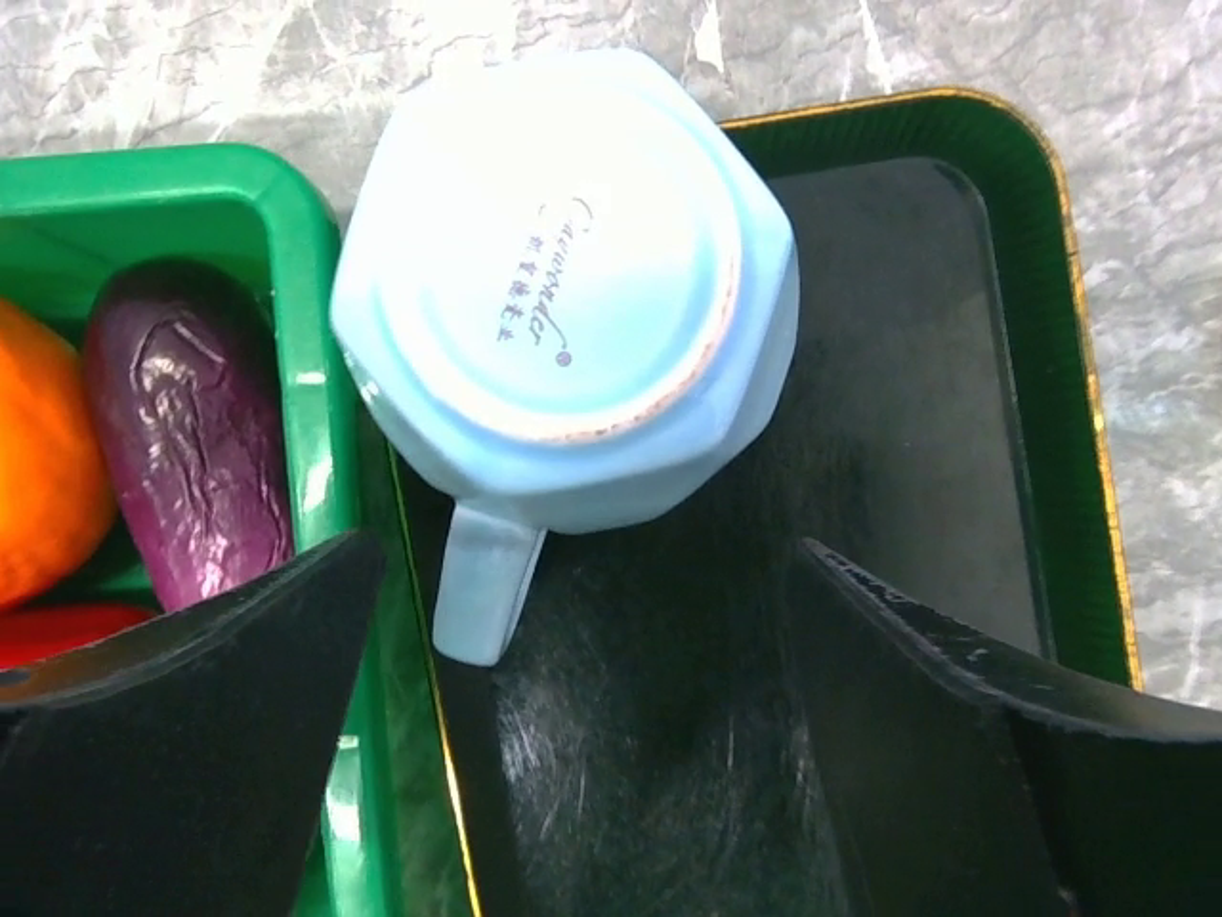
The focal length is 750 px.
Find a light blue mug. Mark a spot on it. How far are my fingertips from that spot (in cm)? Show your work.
Where the fingertips would meet: at (578, 552), depth ≈ 14.9 cm
Light blue mug: at (564, 287), depth ≈ 9.9 cm
Forward = object depth - fingertip depth = 9.9 - 14.9 = -5.0 cm
Right of the fingertips ≈ 0.0 cm
Down from the fingertips ≈ -4.1 cm
Straight-line distance = √(forward² + right² + down²) = √((-5.0)² + 0.0² + (-4.1)²) = 6.5 cm
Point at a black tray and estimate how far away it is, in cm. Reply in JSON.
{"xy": [917, 478], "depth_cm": 21.2}
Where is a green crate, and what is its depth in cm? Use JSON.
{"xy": [249, 182], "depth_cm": 14.9}
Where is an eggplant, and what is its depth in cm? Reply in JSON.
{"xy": [191, 449], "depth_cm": 16.6}
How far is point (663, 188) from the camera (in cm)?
9.8
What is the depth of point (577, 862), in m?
0.212
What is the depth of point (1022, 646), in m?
0.213
